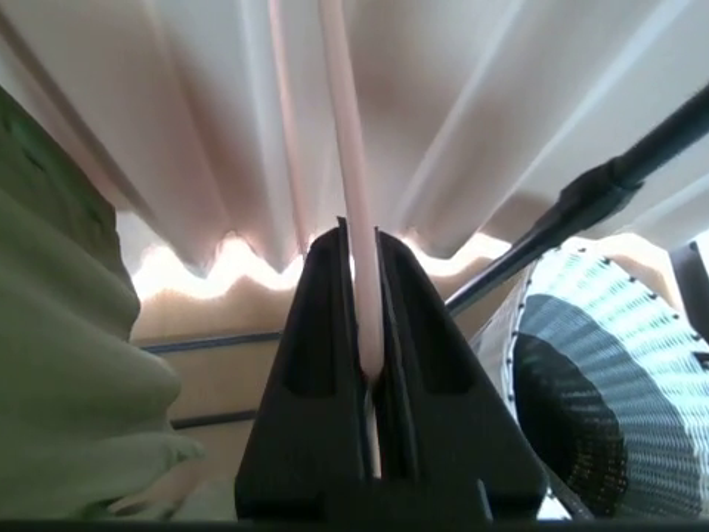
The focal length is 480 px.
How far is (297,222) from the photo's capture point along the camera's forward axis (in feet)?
2.669

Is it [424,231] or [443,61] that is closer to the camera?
[443,61]

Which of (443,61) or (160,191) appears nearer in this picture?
(443,61)

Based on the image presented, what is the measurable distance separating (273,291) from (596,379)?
0.646m

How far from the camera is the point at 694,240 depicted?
113.8cm

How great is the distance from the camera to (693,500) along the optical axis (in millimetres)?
748

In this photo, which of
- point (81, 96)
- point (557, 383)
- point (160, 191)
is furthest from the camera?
point (557, 383)

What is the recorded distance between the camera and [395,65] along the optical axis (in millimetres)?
491

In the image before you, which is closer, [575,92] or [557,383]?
[575,92]

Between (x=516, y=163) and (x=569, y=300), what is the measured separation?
0.861 ft

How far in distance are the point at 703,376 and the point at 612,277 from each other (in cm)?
18.4

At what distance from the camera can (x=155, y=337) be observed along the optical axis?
0.996 meters

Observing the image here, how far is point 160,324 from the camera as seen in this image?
1005 millimetres

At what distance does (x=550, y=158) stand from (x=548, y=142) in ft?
0.178

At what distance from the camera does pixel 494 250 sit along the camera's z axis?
102.2 cm

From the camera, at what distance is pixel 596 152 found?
29.20 inches

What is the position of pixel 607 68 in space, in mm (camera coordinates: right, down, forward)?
(280, -218, 547)

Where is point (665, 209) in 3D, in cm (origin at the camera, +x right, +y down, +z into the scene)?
(62.1, -11.4, 99.5)

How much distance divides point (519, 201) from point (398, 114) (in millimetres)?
374

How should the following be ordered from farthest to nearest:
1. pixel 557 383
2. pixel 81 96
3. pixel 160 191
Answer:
pixel 557 383, pixel 160 191, pixel 81 96

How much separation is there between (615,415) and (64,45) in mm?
988

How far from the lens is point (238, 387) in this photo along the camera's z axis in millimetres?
983

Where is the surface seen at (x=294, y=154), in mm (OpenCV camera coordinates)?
(-77, -143, 615)
